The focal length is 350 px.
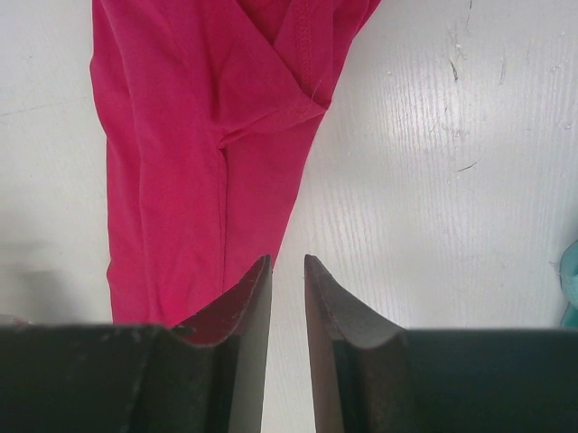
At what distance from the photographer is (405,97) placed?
9.60 inches

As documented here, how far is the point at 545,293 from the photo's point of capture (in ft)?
0.93

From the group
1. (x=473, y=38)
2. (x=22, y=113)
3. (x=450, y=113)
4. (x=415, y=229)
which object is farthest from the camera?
(x=22, y=113)

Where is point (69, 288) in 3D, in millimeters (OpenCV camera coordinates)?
(-242, 73, 382)

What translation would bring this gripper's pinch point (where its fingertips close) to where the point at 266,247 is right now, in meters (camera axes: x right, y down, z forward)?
(-0.018, 0.005, 0.149)

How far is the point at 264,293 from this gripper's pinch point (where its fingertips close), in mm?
38

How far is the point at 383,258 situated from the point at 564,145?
0.490 feet

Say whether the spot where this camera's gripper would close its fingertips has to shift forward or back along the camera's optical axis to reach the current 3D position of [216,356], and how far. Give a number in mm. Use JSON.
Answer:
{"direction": "back", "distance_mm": 105}

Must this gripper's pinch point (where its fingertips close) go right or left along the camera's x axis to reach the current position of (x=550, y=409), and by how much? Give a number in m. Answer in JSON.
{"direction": "right", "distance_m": 0.023}

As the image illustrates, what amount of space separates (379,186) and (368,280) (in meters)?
0.09

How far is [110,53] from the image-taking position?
9.84 inches

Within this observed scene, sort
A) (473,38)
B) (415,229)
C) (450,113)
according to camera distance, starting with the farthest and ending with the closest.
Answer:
1. (415,229)
2. (450,113)
3. (473,38)

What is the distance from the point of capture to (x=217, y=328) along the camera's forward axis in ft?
0.24

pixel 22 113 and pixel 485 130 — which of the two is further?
pixel 22 113

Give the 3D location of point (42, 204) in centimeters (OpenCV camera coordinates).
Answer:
(-24.2, -1.7, 34.1)

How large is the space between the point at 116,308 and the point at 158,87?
0.775 ft

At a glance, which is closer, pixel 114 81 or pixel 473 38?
pixel 473 38

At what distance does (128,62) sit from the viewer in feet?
0.77

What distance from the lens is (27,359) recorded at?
0.104 ft

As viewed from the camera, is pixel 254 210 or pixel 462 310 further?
pixel 462 310

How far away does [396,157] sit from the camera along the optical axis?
0.26 m

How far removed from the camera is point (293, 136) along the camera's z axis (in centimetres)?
25.6

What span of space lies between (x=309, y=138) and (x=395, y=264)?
130 mm

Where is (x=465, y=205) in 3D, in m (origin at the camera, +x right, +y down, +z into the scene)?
(0.134, -0.012, 0.267)

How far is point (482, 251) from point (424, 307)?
2.77 inches

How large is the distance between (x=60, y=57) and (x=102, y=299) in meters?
0.24

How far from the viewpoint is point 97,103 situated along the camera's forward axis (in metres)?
0.27
